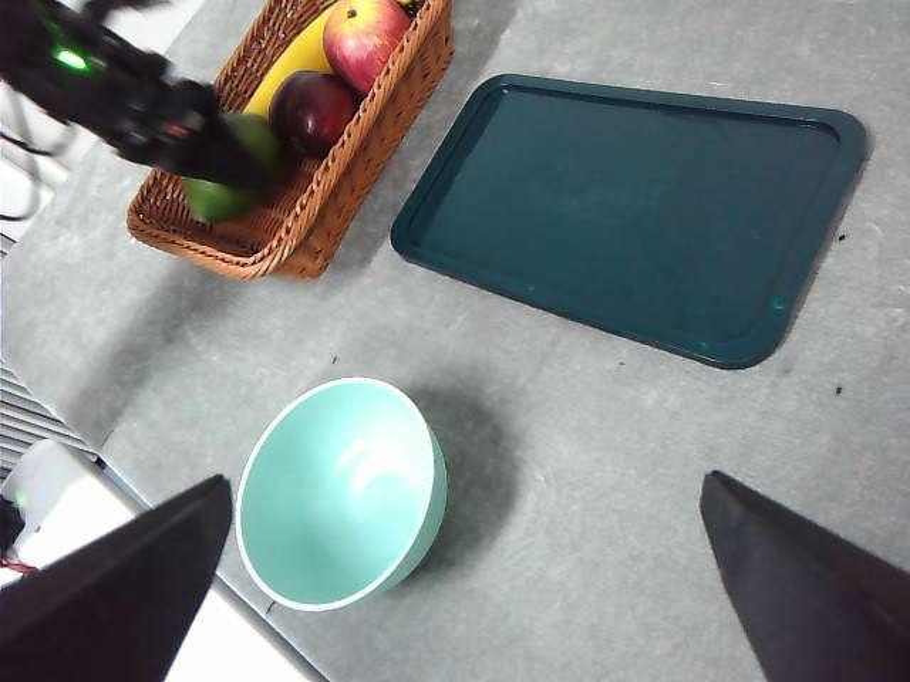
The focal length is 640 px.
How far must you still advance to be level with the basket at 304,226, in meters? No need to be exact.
0.32 meters forward.

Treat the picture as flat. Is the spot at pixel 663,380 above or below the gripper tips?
In the picture, the spot at pixel 663,380 is above the gripper tips.

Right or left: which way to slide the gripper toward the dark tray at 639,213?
Right!

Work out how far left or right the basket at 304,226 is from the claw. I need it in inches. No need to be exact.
About 4 inches to the left, I think.

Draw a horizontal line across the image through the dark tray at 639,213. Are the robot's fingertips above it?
No.

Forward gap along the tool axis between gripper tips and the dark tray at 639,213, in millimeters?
Approximately 284 millimeters.

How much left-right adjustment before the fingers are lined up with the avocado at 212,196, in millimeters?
For the avocado at 212,196: 192 millimeters to the left.

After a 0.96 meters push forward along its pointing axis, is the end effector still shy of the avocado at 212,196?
no

